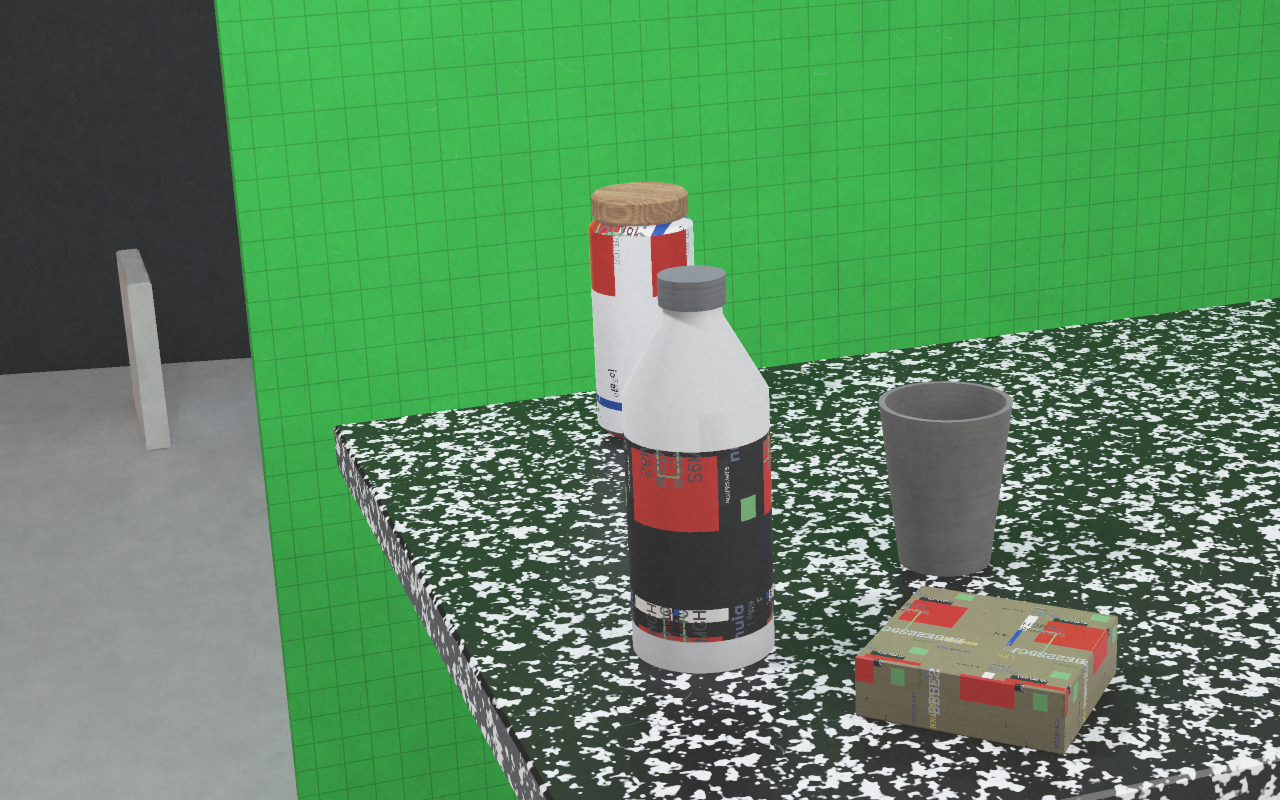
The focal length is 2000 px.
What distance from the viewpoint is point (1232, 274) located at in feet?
5.994

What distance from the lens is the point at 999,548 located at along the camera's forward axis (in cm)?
101.4

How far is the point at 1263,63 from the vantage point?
1.774 meters

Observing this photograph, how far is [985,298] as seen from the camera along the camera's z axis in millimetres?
1754

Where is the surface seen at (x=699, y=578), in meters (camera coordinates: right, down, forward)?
(0.026, 0.078, 0.876)

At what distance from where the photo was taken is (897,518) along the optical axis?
0.989 meters

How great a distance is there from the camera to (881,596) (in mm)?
963

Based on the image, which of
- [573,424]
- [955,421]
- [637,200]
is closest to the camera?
[955,421]

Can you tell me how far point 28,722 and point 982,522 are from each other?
1663 millimetres

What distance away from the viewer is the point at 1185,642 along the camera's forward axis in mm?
900

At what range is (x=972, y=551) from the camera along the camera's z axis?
979 mm

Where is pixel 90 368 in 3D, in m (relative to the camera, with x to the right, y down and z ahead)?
(-1.030, -0.059, 3.745)

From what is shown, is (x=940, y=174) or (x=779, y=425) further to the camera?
(x=940, y=174)

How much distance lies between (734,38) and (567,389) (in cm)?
31.7

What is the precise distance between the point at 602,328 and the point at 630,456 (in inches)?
12.18

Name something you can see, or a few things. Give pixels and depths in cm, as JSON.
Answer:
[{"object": "box", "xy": [988, 668], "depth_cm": 81.9}, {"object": "cup", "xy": [945, 472], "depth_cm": 95.9}]

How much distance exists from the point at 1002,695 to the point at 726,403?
168mm

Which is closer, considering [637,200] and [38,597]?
[637,200]
